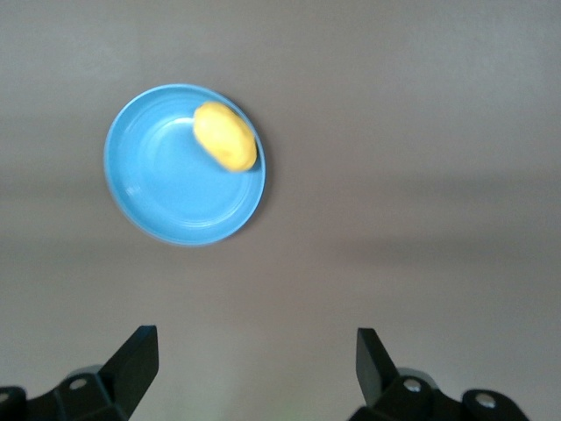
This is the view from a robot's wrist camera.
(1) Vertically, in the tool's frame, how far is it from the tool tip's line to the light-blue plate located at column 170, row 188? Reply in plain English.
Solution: In the wrist view, the vertical jog that puts the tool tip in line with the light-blue plate is 5.8 cm up.
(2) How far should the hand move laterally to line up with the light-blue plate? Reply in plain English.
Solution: Laterally, the light-blue plate lies away from the gripper tips by 13.4 cm left.
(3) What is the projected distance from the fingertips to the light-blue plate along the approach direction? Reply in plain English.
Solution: The light-blue plate lies ahead of the gripper tips, along the gripper axis, by 29.3 cm.
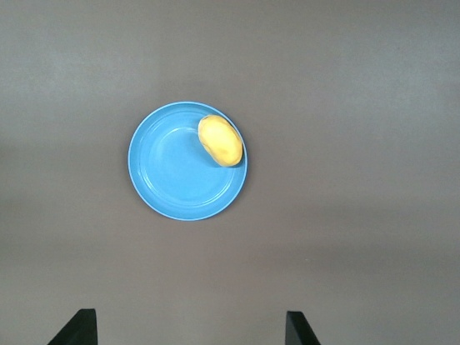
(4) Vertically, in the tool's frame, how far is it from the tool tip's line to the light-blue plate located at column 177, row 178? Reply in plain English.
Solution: In the wrist view, the vertical jog that puts the tool tip in line with the light-blue plate is 5.2 cm up.
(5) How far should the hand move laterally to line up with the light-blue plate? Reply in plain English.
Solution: Laterally, the light-blue plate lies away from the gripper tips by 5.2 cm left.
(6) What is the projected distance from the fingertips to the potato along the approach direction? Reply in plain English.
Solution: The potato lies ahead of the gripper tips, along the gripper axis, by 34.8 cm.
